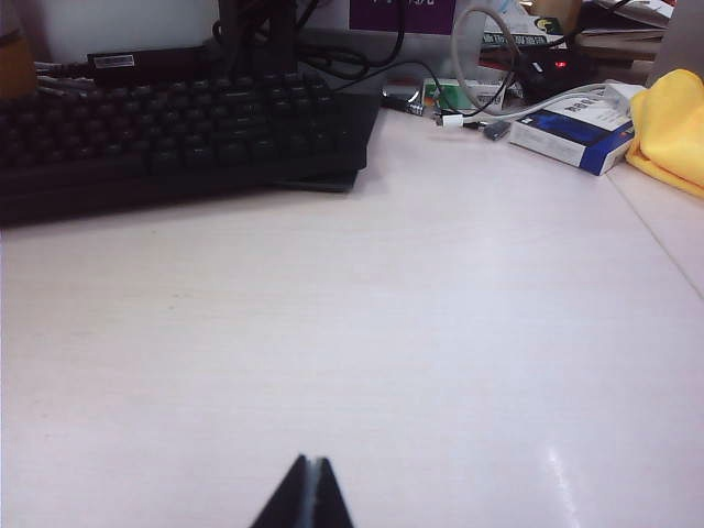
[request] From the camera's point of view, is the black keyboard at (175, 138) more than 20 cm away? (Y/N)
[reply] Y.
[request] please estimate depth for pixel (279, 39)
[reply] 49.7 cm.
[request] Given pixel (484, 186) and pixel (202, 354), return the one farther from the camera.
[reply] Pixel (484, 186).
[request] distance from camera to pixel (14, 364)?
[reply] 26.4 cm.
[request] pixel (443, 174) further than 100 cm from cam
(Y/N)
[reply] N.
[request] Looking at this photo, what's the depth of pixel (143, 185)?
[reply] 36.4 cm.
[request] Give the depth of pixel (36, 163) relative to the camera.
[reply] 35.4 cm.
